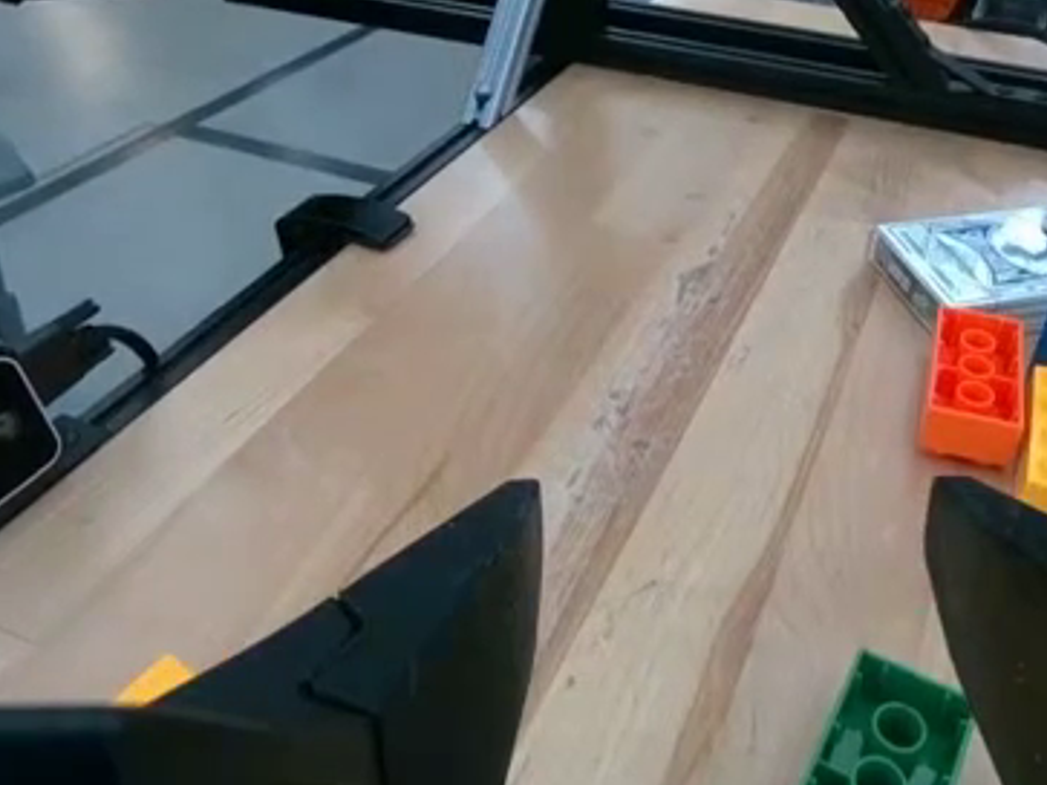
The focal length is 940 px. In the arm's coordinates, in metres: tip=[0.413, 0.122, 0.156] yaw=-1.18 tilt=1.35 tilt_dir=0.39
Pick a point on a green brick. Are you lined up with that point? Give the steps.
Green brick: at (886, 754)
Going straight down, the gripper lands: below the image
Offset right in the image ~ 0.051 m
Offset up in the image ~ 0.053 m
Image right, in the arm's axes = (cos(yaw), sin(yaw)) = (cos(-1.18), sin(-1.18)) = (0.381, -0.925)
Image up, in the arm's axes = (-sin(yaw), cos(yaw)) = (0.925, 0.381)
Move = offset right * image right + offset up * image up = 0.051 * (0.381, -0.925) + 0.053 * (0.925, 0.381) = (0.068, -0.027) m
New position = tip + move = (0.413, 0.122) + (0.068, -0.027) = (0.481, 0.095) m
Distance to move = sqrt(0.068**2 + (-0.027)**2) = 0.073 m
Lined up (within 0.02 m)? 0.073 >= 0.02, so no
